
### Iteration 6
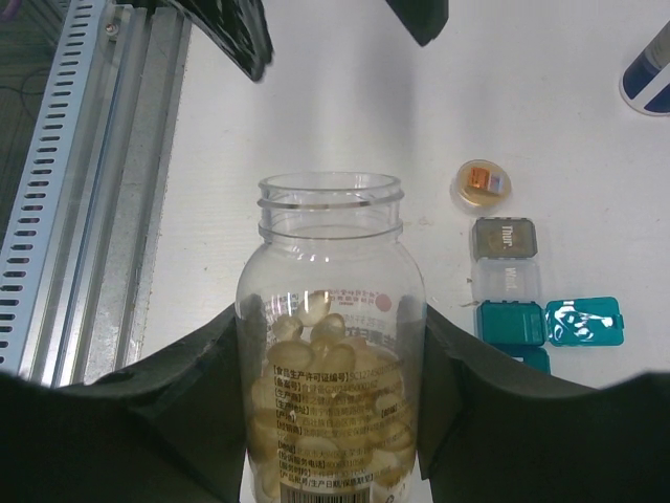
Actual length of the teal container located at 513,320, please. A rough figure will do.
0.04 m.

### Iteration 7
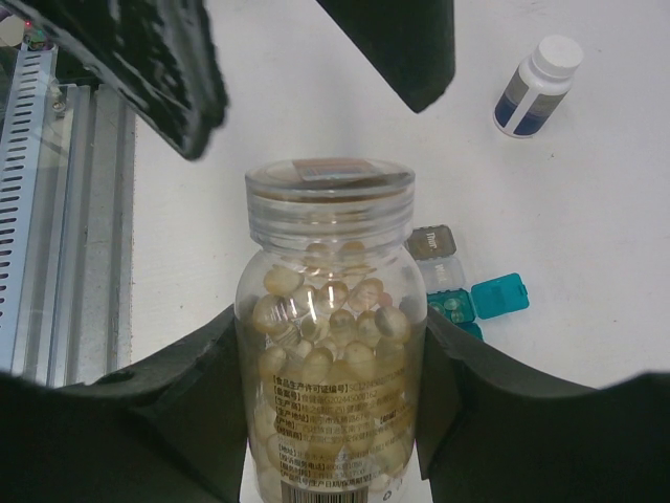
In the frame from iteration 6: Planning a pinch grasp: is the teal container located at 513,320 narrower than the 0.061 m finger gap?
Yep.
